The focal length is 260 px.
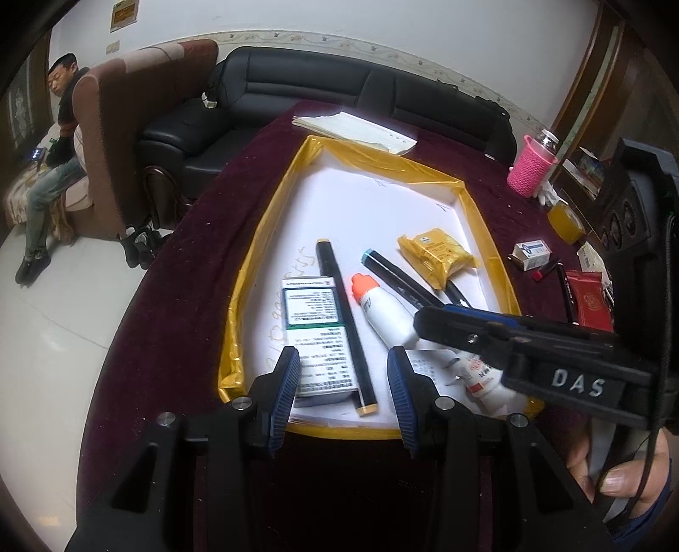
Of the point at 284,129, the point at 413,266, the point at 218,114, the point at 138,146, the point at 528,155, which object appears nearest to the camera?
the point at 413,266

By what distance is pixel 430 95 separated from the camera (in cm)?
107.7

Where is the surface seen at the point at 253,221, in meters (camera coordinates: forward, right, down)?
(0.223, -0.080, -0.060)

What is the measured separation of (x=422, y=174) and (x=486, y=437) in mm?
329

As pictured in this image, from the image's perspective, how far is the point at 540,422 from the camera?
0.553 ft

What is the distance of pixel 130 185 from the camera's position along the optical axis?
0.816 metres

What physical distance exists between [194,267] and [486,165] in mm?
654

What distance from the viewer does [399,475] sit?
0.131 metres

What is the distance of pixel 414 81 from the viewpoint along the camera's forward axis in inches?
41.09

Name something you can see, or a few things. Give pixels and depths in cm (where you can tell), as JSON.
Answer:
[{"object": "tan cap", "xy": [367, 409], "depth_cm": 14.2}, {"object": "yellow-rimmed tray", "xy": [272, 238]}, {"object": "yellow cracker packet", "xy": [435, 253], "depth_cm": 22.0}, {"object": "blue-capped marker", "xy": [399, 283], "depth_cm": 21.0}, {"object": "green-and-white medicine box", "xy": [316, 336], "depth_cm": 14.0}]

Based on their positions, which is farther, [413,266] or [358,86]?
[358,86]

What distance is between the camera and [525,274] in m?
0.296

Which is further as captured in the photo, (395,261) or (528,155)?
(528,155)

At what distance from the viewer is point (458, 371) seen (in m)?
0.156

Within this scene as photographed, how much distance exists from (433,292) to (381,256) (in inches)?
2.32

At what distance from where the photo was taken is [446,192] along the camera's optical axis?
0.324m

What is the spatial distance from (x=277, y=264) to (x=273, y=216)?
0.039m

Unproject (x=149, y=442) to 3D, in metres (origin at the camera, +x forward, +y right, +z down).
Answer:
(0.050, -0.055, 0.045)
